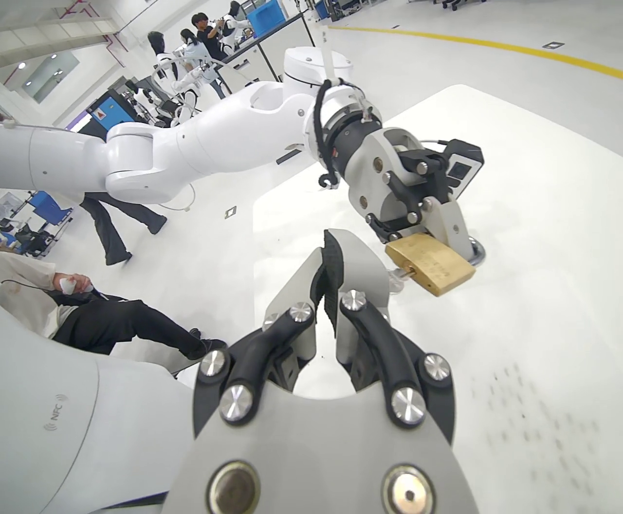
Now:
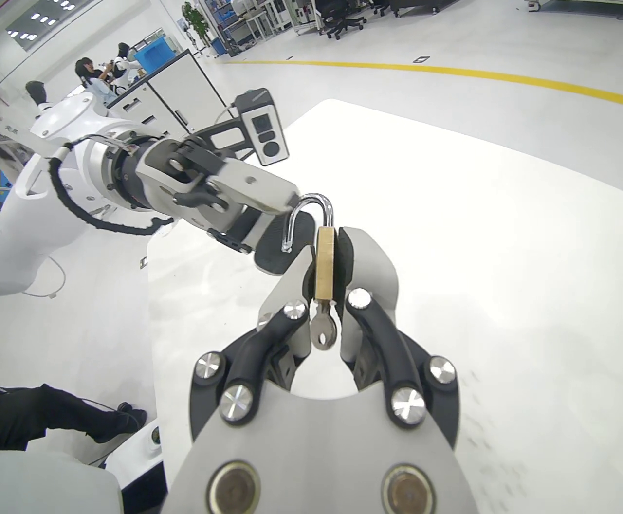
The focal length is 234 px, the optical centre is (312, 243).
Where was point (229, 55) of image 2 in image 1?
[331, 19]
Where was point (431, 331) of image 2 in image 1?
[560, 371]
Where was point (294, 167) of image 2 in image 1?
hidden
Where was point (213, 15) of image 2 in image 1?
out of view
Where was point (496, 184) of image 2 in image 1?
out of view
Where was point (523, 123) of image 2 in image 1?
out of view
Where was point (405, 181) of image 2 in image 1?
[551, 199]
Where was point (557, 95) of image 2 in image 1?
out of view
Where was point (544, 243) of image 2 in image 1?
out of view
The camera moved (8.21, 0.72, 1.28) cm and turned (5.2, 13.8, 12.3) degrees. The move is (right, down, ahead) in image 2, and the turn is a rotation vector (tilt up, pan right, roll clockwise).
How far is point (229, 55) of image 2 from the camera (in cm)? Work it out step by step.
Match in image 1: (331, 19)
Lens distortion: too large to triangulate
Depth by eye ≈ 507.5 cm
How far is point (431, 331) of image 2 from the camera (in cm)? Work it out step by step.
Match in image 1: (560, 371)
Lens distortion: too large to triangulate
Depth by eye ≈ 21.9 cm
